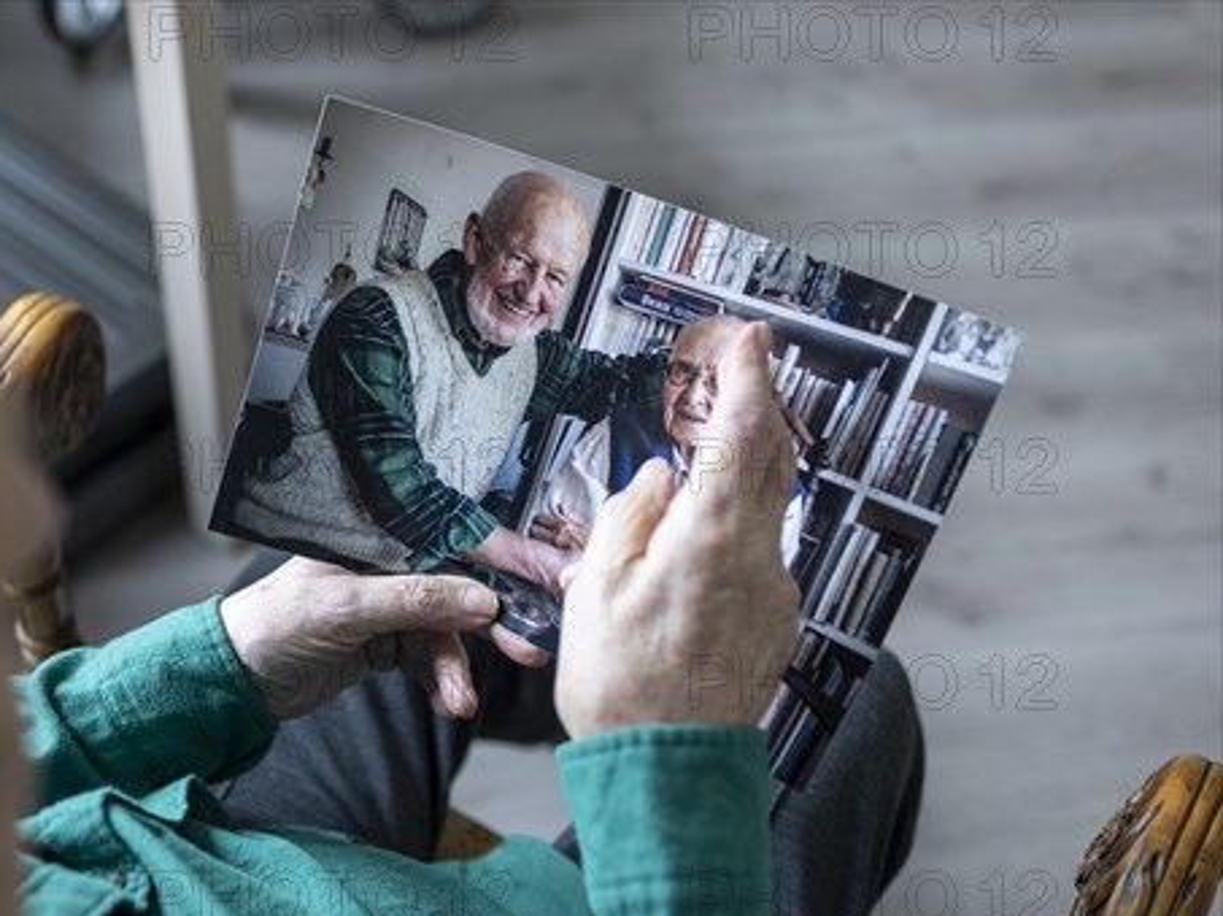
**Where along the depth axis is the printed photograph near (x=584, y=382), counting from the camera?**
Estimated at 116.4 cm.

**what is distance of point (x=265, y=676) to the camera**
117.6 cm.

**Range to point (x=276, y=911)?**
Approximately 105.9 cm.

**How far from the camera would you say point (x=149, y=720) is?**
115.4 cm.

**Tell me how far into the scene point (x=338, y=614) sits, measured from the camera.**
116.7 cm, roughly.

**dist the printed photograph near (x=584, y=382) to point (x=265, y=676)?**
Approximately 19.0 cm.

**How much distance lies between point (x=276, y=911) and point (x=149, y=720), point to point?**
Roughly 13.2 cm.

